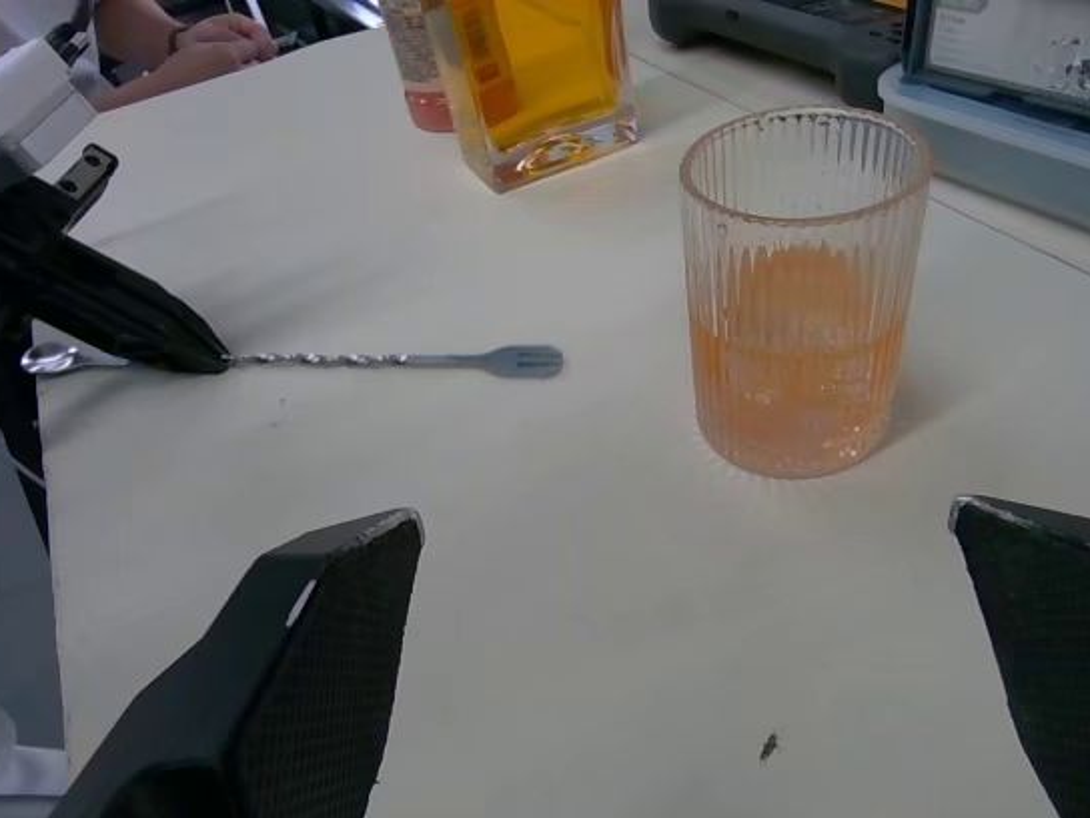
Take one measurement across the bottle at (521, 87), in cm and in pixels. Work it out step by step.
True span ~ 9.3 cm
Edges: (450, 97), (629, 73)
Span in the image = sqrt((629 - 450)**2 + (97 - 73)**2) = 181 px
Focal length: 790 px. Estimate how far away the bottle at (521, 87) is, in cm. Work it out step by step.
Distance = focal length * true span / span in the image = 790 * 9.3 / 181 = 40.6 cm
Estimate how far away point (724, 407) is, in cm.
25.1
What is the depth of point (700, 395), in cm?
26.3
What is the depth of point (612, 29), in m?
0.388
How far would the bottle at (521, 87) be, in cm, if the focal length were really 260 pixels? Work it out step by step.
Distance = focal length * true span / span in the image = 260 * 9.3 / 181 = 13.4 cm
